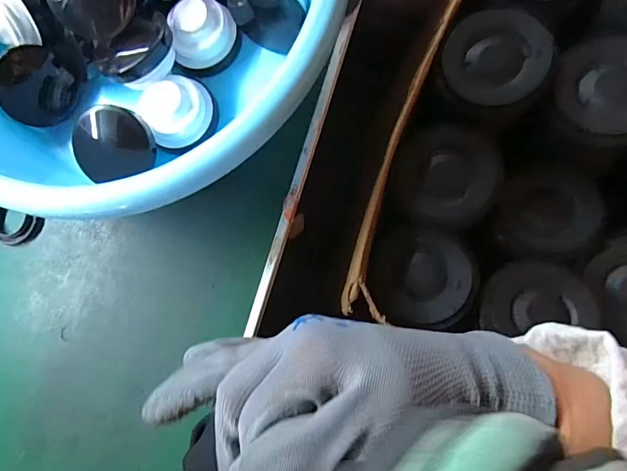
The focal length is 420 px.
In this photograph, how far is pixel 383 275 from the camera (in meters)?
0.522

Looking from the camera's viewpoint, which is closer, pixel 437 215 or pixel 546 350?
pixel 546 350

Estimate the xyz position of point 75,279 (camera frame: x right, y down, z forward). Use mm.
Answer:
(-250, 46, 424)

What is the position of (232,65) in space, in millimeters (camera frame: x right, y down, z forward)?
(-84, -176, 432)

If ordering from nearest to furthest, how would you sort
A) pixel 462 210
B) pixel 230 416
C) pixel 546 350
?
pixel 230 416
pixel 546 350
pixel 462 210

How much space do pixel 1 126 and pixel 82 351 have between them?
23.8 centimetres

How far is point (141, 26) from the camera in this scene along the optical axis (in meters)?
0.403

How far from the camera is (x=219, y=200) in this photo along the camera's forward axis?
1.419 ft

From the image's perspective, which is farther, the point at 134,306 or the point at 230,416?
the point at 134,306

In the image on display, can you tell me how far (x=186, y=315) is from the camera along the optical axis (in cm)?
41.6

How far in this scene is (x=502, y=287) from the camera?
0.509 meters

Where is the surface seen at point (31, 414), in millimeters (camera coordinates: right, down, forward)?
(-292, 185, 413)

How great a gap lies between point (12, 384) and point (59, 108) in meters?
0.304

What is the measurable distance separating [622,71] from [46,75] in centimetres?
61.0

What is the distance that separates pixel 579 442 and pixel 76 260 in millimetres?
438

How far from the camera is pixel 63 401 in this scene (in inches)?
16.16

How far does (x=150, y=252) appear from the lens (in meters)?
0.427

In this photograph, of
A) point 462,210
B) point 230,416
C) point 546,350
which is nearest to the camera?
point 230,416

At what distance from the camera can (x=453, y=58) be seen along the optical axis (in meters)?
0.486

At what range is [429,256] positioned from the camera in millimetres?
509

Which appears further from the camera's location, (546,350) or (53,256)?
(53,256)

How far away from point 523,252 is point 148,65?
467 millimetres

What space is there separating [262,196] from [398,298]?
208mm
